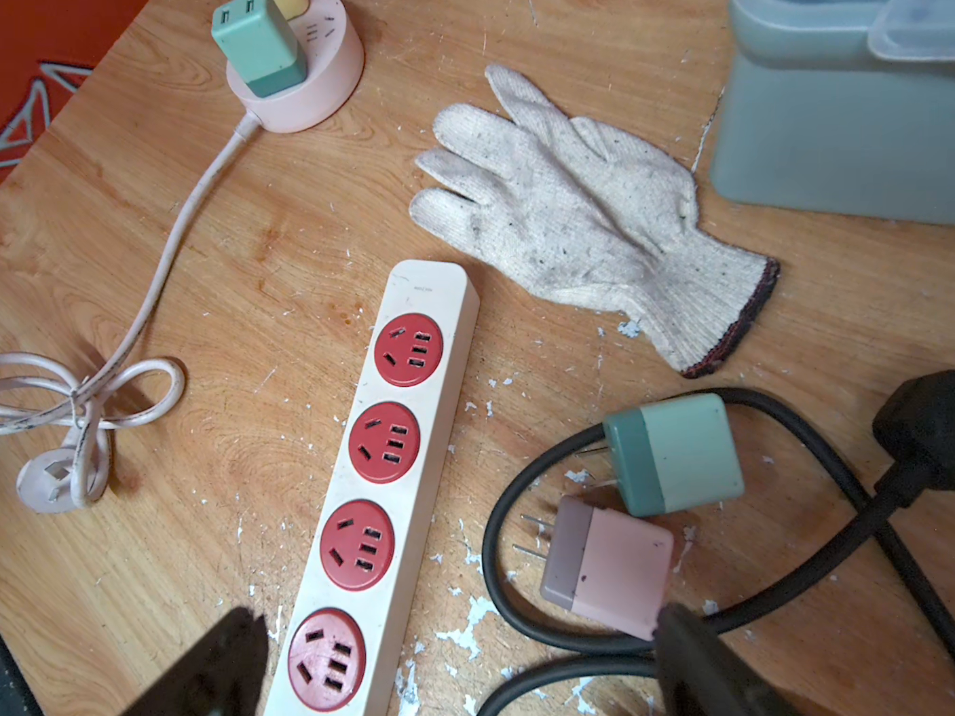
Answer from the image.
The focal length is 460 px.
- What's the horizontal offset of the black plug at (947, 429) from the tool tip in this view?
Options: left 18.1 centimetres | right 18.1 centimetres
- right 18.1 centimetres
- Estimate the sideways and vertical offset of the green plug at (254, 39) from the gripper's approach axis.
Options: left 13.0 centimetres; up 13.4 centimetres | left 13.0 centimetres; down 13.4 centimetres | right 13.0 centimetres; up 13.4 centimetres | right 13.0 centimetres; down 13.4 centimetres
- left 13.0 centimetres; up 13.4 centimetres
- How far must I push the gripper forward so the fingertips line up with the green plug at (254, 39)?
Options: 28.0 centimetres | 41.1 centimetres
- 28.0 centimetres
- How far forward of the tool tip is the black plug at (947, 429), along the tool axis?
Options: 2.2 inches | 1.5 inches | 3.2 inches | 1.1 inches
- 3.2 inches
